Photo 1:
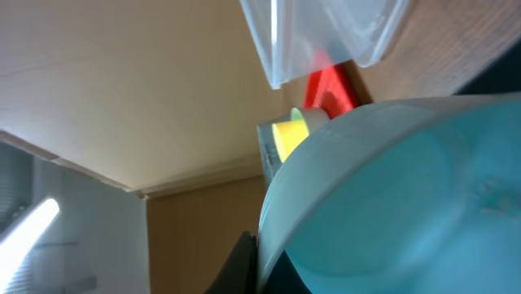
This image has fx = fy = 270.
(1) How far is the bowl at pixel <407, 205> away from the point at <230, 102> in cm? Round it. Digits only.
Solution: 72
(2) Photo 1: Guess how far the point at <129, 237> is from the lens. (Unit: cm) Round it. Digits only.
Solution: 279
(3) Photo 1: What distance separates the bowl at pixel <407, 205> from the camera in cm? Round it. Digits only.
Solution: 13
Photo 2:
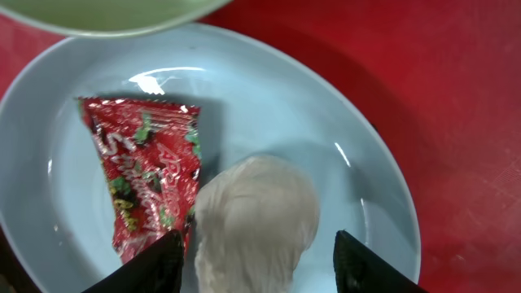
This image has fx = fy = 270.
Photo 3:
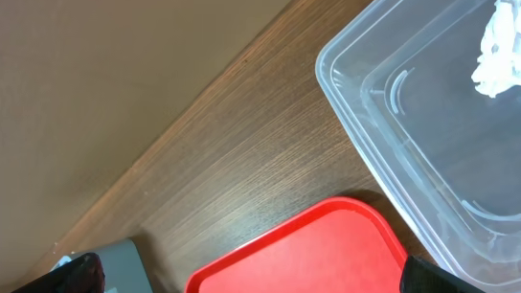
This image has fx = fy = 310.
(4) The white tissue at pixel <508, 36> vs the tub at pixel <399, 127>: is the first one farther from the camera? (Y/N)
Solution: N
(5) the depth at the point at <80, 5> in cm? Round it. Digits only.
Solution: 25
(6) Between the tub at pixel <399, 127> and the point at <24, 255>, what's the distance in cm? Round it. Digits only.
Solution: 80
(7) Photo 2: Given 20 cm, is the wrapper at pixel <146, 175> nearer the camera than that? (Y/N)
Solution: Y
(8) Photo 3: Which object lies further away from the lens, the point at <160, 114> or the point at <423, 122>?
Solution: point at <160, 114>
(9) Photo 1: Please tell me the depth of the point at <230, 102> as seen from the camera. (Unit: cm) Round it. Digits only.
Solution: 81
